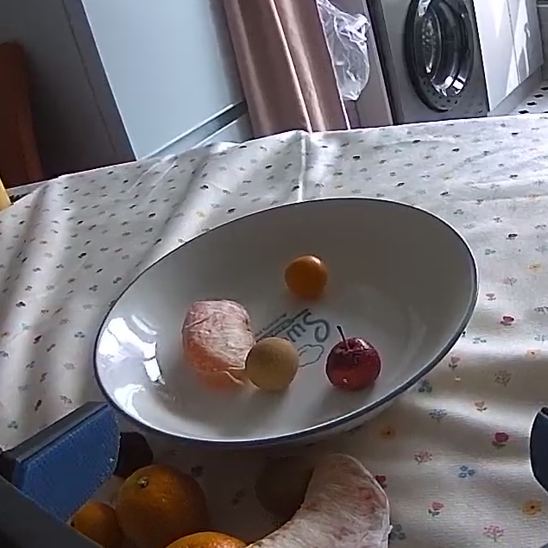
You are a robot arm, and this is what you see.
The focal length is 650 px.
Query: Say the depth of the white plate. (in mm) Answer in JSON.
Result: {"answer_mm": 356}
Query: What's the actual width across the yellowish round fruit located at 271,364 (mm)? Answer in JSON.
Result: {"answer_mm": 26}
